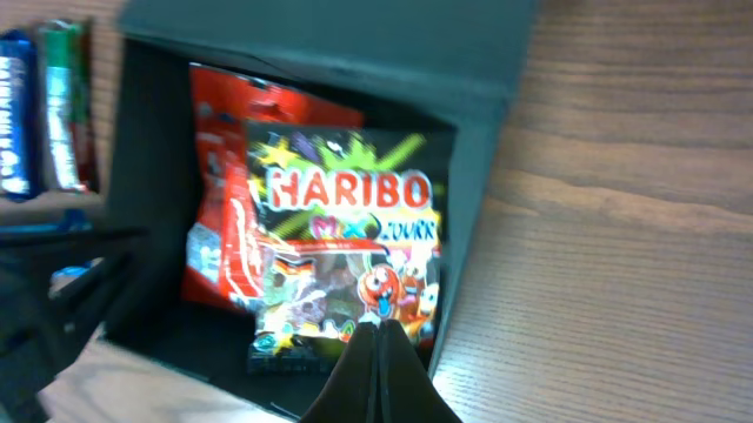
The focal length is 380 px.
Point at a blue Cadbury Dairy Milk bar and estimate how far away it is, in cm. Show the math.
Position in the image: (19, 186)
Edge pixels: (18, 31), (18, 200)
Size in the image = 200 - 31 = 169 px
Real size ≈ 13.6 cm
Depth = focal length × real size / size in the image = 380 × 13.6 / 169 = 30.6 cm
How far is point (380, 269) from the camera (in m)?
0.222
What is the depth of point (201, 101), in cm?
24.7
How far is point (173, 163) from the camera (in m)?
0.247
